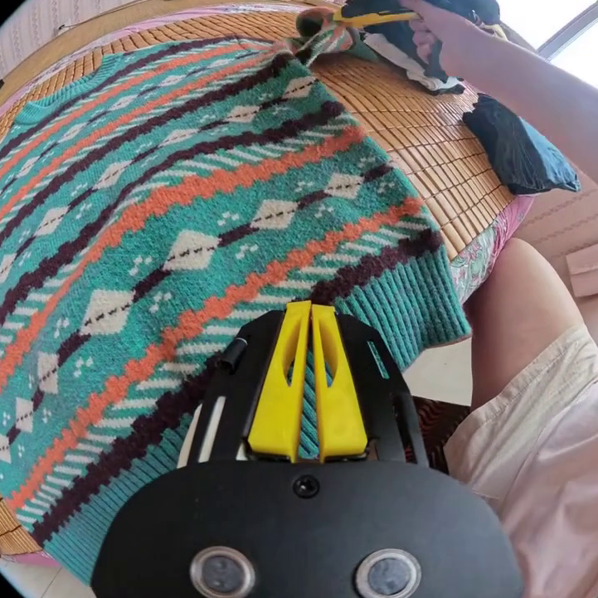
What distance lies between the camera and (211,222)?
0.164m

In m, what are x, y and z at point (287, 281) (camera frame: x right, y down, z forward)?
(-0.009, -0.013, 0.177)

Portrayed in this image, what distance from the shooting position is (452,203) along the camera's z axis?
0.929ft

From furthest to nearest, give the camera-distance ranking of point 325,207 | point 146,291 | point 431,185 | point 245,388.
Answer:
point 431,185 → point 325,207 → point 146,291 → point 245,388

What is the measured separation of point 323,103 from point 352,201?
0.134 metres

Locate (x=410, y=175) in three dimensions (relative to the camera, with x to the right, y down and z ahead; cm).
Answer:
(15.1, -17.1, 27.2)

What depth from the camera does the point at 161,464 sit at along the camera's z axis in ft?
0.392

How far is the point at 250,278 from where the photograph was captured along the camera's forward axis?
0.170 m

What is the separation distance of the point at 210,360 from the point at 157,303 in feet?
0.177

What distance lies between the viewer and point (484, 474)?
0.163 meters

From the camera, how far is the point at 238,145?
18.8cm

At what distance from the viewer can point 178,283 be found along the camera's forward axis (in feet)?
0.494

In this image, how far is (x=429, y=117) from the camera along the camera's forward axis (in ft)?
1.133

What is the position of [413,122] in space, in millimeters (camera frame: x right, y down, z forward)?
(199, -321, 318)

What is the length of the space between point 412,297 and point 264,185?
17.0 cm

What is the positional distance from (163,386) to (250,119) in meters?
0.266

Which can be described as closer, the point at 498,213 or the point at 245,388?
the point at 245,388

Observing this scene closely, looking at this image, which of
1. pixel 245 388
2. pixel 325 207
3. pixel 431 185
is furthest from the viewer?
pixel 431 185

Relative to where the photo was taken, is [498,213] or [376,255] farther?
[498,213]

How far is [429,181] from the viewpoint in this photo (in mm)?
280

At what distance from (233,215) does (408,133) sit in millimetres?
335

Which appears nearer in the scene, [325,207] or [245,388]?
[245,388]

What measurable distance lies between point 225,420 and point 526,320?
390mm
